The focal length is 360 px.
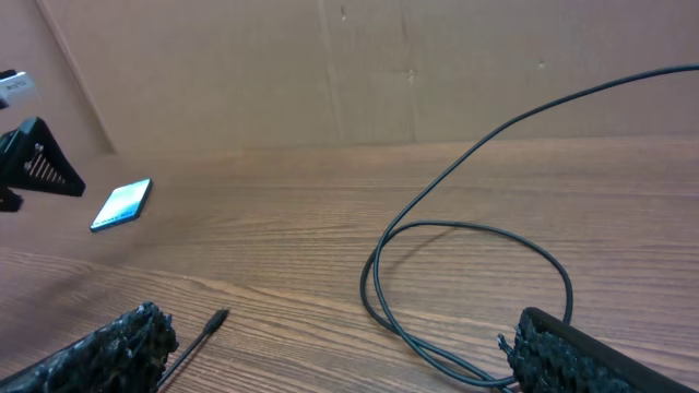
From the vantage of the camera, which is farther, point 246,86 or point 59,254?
point 246,86

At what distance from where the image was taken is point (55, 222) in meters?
0.645

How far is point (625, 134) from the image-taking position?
0.510m

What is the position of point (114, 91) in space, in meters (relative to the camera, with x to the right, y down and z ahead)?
(-0.570, -0.255, 0.863)

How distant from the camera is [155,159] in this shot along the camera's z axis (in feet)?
2.797

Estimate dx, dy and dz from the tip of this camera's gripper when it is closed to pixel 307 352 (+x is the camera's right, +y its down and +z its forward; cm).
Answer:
(-3.2, 9.8, 20.3)

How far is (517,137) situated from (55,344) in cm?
66.0

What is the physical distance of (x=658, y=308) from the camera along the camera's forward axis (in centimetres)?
27.0

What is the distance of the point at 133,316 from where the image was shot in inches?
3.15

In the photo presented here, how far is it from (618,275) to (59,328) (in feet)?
1.842

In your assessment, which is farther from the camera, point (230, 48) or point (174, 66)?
point (174, 66)

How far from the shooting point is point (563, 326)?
0.257 ft

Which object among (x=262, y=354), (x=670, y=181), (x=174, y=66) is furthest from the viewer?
(x=174, y=66)

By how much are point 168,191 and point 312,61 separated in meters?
0.360

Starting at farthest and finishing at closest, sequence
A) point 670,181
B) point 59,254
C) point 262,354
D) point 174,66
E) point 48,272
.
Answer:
point 174,66 → point 59,254 → point 48,272 → point 670,181 → point 262,354

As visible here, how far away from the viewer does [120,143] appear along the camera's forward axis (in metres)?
0.953

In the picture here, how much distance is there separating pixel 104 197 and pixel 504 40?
2.549 feet

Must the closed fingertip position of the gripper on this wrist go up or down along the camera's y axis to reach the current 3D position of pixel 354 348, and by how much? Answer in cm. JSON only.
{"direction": "down", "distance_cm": 9.2}

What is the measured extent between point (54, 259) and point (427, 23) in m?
0.664

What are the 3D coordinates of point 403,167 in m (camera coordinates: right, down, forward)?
(0.090, -0.043, 0.559)

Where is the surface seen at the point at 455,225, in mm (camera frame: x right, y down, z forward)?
(126, 35, 406)

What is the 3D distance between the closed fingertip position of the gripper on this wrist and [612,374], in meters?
0.058

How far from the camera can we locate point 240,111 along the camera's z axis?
29.51 inches

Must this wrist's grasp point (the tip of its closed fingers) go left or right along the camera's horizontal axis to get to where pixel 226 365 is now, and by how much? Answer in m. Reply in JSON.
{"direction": "left", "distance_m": 0.102}

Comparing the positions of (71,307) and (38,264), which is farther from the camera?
(38,264)

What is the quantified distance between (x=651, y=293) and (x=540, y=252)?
86 mm

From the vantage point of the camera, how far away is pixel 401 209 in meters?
0.458
